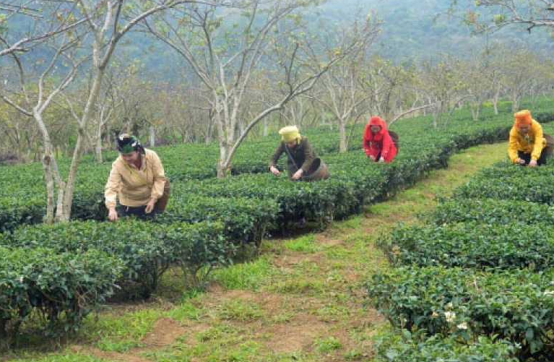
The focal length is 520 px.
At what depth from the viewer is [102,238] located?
5526 millimetres

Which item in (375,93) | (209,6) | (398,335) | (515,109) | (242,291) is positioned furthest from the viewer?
(515,109)

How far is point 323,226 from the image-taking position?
28.3ft

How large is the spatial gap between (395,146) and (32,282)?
27.2 feet

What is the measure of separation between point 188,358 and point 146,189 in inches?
110

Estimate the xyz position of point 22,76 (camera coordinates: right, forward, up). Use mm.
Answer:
(-3462, 7156, 1436)

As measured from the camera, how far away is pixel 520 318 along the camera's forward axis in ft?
10.6

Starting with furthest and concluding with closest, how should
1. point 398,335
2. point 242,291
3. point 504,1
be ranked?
point 504,1 > point 242,291 > point 398,335

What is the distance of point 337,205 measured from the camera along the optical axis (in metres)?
8.78

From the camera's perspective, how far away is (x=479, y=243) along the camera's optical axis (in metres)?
4.80

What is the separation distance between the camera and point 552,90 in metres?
54.8

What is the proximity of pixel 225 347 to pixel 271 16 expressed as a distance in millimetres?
8357

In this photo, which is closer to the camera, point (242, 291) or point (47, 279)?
point (47, 279)

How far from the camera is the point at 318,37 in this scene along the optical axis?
45.9 feet

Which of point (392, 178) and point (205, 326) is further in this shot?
point (392, 178)

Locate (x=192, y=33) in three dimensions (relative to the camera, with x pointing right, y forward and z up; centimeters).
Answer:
(-168, 1023, 294)

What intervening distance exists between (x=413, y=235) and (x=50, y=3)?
5.99 meters

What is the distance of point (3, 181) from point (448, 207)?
425 inches

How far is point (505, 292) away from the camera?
11.5 feet

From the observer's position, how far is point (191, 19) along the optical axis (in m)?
10.6

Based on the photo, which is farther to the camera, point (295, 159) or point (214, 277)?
point (295, 159)

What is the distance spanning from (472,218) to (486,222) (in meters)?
0.23

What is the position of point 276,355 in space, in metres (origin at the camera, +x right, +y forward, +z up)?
(0.00, 4.36, -1.41)
